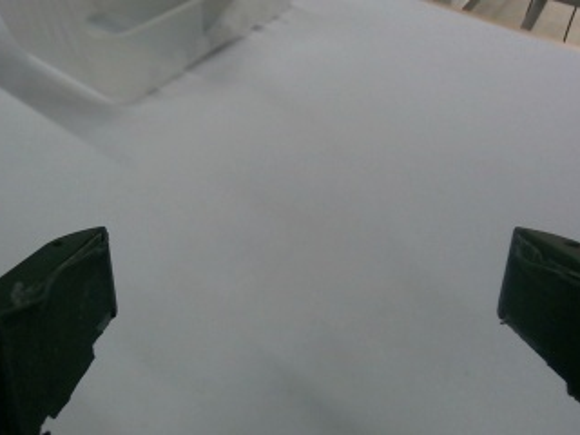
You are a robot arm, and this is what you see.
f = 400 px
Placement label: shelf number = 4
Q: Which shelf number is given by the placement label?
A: Shelf number 4
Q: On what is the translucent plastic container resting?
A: The container is resting on the white surface.
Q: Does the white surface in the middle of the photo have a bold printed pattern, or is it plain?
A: The white surface is plain, with only faint shading across it.
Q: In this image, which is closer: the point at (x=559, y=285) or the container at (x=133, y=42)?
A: The point at (x=559, y=285).
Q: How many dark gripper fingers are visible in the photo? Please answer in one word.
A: Two
